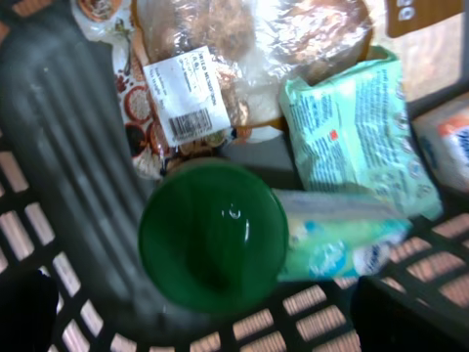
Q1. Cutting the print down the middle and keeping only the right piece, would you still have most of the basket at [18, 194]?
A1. No

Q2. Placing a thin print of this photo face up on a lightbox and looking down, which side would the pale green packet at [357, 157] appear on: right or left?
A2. Right

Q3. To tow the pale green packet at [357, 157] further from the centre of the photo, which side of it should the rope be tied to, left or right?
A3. Right

